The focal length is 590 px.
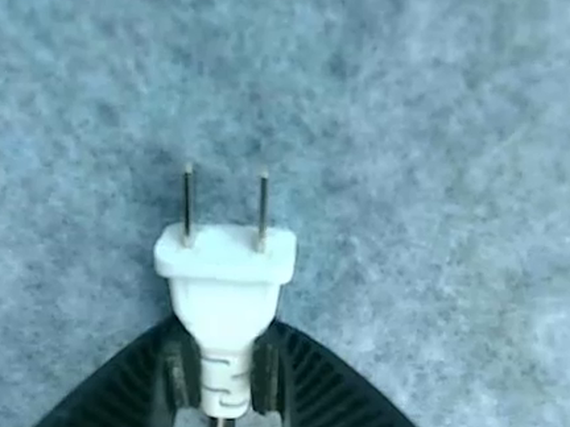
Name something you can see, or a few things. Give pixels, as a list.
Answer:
- plug [226,273]

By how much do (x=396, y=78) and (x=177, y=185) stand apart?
3.8 centimetres

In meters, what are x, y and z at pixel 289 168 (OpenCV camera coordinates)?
(0.001, -0.007, 0.094)

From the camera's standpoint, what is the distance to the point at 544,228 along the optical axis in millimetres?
99

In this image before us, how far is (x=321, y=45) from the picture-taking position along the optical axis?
0.285 ft

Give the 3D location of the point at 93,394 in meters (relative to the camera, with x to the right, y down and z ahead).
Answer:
(-0.030, 0.029, 0.094)

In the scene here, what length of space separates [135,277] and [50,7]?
44 millimetres

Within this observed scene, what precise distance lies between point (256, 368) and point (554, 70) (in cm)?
6.9

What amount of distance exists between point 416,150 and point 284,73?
0.02m

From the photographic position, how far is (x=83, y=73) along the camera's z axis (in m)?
0.09

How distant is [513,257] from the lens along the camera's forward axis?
0.10m

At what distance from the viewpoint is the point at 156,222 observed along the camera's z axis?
0.10m

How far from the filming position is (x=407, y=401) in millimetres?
112

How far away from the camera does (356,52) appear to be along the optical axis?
8.7 centimetres

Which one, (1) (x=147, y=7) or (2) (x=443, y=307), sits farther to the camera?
(2) (x=443, y=307)

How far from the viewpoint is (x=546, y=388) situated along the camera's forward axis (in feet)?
0.37
